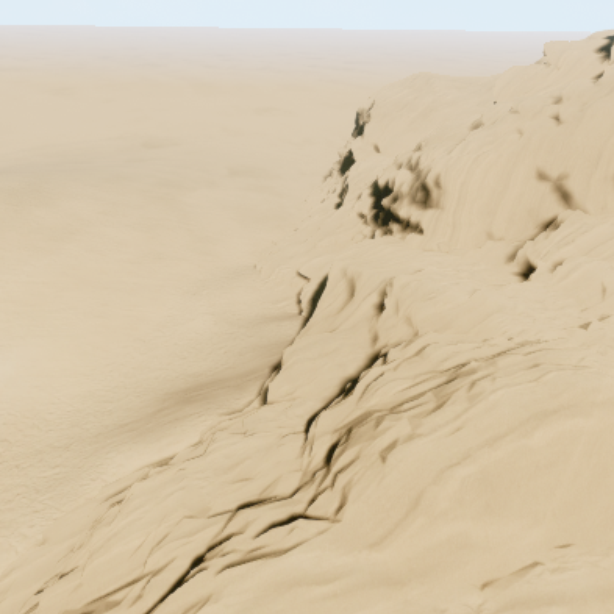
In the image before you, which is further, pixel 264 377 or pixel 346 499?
pixel 264 377

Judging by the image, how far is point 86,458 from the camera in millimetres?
25524

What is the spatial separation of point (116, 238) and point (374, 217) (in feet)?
73.3

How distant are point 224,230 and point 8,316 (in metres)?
23.0

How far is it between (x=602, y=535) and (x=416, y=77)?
5502 centimetres

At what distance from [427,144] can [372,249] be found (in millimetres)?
9961

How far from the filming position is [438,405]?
14653 mm

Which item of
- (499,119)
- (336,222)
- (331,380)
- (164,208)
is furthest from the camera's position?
(164,208)

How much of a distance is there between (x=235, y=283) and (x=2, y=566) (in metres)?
25.5

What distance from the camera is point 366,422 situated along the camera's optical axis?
16.0m

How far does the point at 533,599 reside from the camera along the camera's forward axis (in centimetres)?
1255

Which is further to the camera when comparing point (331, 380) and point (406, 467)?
point (331, 380)

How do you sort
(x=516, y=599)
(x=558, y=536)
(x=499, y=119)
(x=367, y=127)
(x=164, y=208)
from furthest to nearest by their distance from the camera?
(x=367, y=127) → (x=164, y=208) → (x=499, y=119) → (x=558, y=536) → (x=516, y=599)

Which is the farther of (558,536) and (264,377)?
(264,377)

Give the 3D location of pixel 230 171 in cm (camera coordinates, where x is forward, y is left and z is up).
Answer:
(7141, 1139, 2006)

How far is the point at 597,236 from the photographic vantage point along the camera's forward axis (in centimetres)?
2440

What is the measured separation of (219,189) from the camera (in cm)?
6107

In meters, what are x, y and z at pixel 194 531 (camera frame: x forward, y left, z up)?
(15.99, 3.60, -7.02)

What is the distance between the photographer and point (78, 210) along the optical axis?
44914 mm

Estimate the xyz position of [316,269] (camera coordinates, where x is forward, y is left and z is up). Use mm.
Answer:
(40672, -626, 3161)

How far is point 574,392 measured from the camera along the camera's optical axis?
13420mm

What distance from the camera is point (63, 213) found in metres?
43.6

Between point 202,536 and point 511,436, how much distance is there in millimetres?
9485
